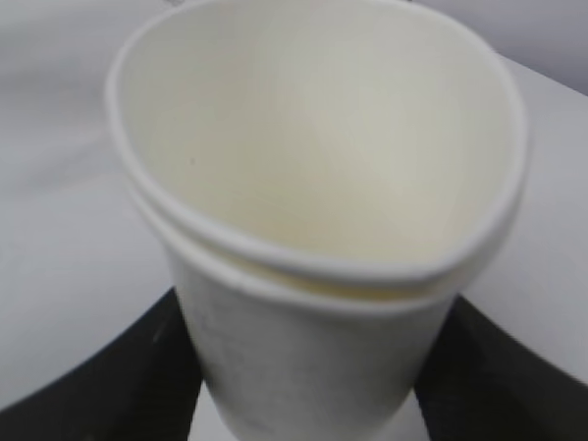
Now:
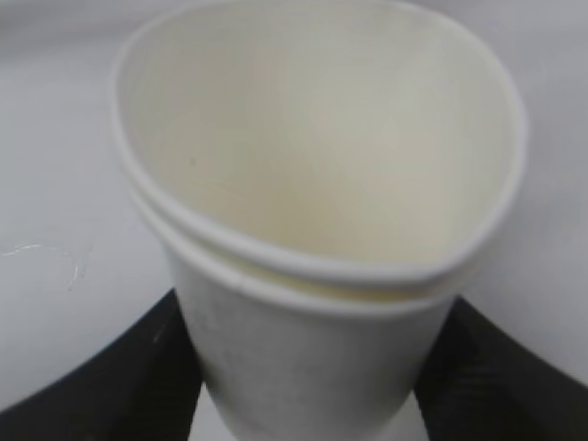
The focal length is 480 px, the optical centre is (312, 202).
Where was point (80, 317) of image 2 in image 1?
[8, 333]
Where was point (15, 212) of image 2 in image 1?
out of view
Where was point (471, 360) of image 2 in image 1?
on the gripper
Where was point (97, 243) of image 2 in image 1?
[18, 268]
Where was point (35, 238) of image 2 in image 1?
out of view
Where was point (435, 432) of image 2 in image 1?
on the gripper
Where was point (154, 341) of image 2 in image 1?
on the gripper
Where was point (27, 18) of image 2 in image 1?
out of view
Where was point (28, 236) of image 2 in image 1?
out of view
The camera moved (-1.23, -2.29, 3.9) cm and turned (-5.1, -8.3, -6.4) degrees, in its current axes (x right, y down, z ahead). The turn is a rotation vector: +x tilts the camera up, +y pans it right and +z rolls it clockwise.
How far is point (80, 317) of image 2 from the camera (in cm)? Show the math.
Same point in image 1: (8, 333)
Lens distortion: small
Corrected for the turn = (8, 333) rotated by (5.1, 8.3, 6.4) degrees = (93, 252)
Shift in y = 252 - 317 = -65 px
Pixels from centre = 252 - 202 = 50 px
Depth = (focal length * move down - pixels from centre * move ahead) / shift = (480 * (-2.29) - 50 * 3.9) / (-65) = (-1099.2 - 195) / (-65) = -1294.2 / (-65) = 19.9 cm
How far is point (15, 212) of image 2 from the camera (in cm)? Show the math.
Same point in image 1: out of view, so can't triangulate
Estimated depth: about 24.2 cm
